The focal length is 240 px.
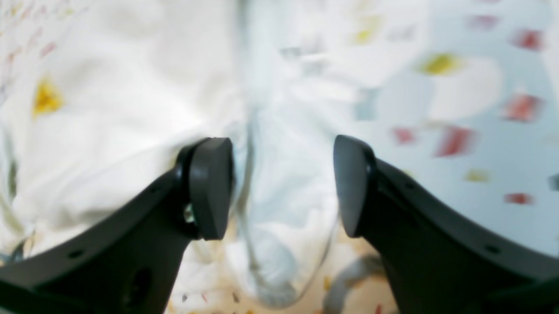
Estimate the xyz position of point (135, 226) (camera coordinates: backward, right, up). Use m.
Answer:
(-0.063, -0.038, -0.018)

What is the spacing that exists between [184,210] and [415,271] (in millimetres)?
75

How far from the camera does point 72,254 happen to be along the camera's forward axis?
2.08 inches

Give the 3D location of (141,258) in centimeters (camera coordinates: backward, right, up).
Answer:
(-6.4, -3.7, -2.7)

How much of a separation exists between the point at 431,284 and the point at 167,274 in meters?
0.076

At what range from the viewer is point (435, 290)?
6.0 cm

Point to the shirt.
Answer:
[109, 131]

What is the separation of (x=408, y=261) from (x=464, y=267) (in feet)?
0.059

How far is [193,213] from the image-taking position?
0.085 m

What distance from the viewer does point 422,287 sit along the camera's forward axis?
6.4cm

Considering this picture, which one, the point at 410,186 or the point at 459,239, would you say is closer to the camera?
the point at 459,239

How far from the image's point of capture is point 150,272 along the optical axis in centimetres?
6.9

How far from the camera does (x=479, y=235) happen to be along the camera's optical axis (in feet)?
0.182

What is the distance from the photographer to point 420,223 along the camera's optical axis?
0.208 feet

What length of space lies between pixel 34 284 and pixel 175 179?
1.73 inches

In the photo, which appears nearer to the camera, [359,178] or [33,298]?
[33,298]

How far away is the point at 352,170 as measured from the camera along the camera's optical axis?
0.092 m
